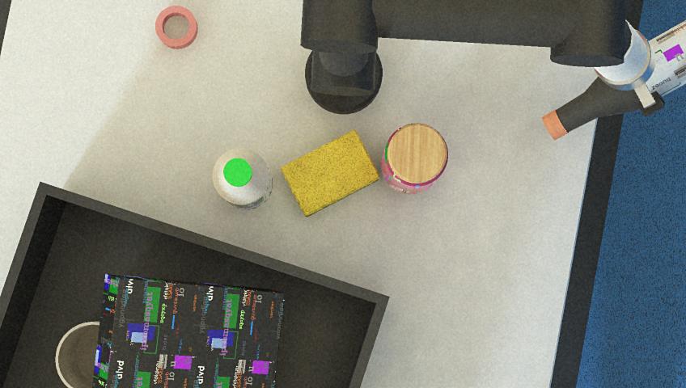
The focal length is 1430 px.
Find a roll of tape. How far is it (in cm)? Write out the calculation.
Position in the image: (171, 13)
Endpoints: (166, 7), (186, 46)
Size in the image = √((186 - 166)² + (46 - 7)²) = 44 px
Actual size ≈ 5.1 cm
Distance from the camera = focal length × actual size / size in the image = 1430 × 5.1 / 44 = 165.7 cm
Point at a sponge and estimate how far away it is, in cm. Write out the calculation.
Position in the image: (330, 173)
Endpoints: (293, 192), (368, 153)
Size in the image = √((368 - 293)² + (192 - 153)²) = 85 px
Actual size ≈ 9.7 cm
Distance from the camera = focal length × actual size / size in the image = 1430 × 9.7 / 85 = 163.2 cm
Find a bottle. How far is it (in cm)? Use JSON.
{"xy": [624, 100], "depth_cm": 155.1}
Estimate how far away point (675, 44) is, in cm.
152.9
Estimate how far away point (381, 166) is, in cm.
167.2
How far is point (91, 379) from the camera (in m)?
1.654
